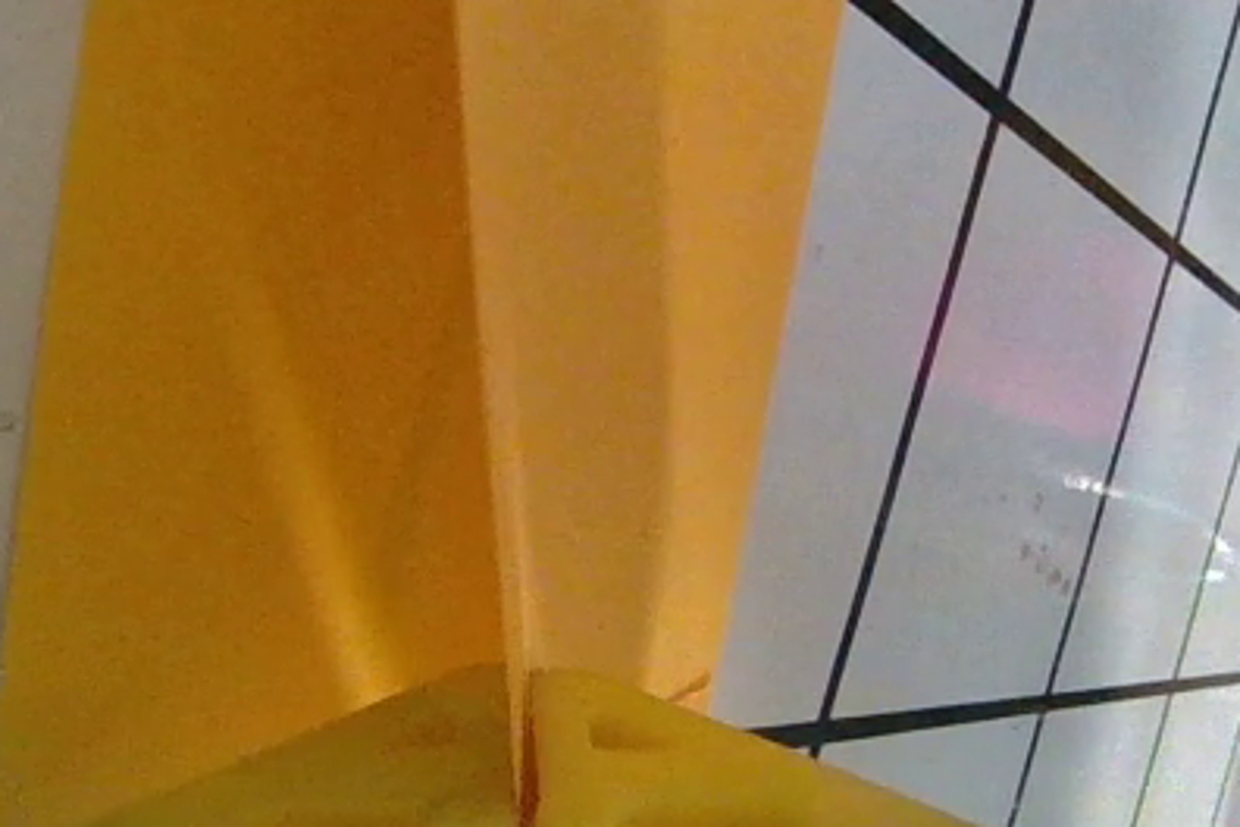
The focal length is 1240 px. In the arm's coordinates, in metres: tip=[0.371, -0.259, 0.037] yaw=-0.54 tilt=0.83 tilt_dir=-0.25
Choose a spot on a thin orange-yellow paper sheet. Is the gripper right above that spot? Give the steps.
Thin orange-yellow paper sheet: at (339, 415)
Going straight down, the gripper lands at: (319, 609)
Offset right in the picture ~ 0.003 m
Offset up in the picture ~ 0.018 m
Picture right, in the arm's axes = (cos(yaw), sin(yaw)) = (cos(-0.54), sin(-0.54)) = (0.858, -0.514)
Picture up, in the arm's axes = (-sin(yaw), cos(yaw)) = (0.514, 0.858)
Move = offset right * picture right + offset up * picture up = 0.003 * (0.858, -0.514) + 0.018 * (0.514, 0.858) = (0.012, 0.014) m
Goal = tip + move = (0.371, -0.259) + (0.012, 0.014) = (0.383, -0.245) m
Distance to move = sqrt(0.012**2 + 0.014**2) = 0.018 m
Lined up (within 0.02 m)? 0.018 < 0.02, so yes
